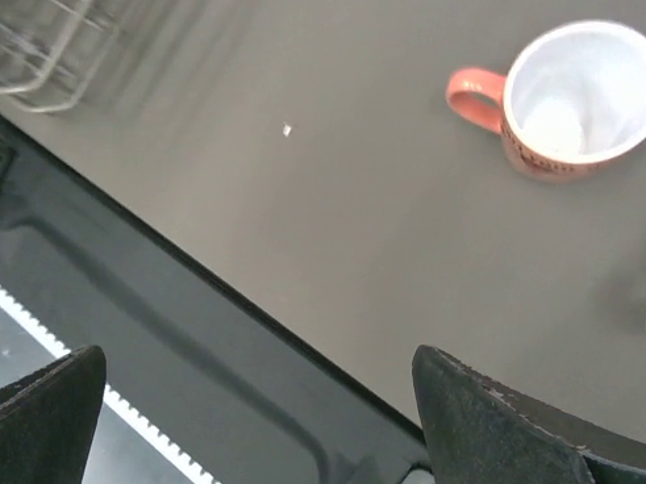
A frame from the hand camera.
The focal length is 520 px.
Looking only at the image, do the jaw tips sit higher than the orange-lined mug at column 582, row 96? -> No
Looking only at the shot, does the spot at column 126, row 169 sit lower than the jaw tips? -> No
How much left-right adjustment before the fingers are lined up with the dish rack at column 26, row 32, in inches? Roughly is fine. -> 8 in left
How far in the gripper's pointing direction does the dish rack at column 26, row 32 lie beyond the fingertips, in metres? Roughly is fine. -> About 0.38 m
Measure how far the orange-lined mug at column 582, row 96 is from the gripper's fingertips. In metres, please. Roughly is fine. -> About 0.26 m
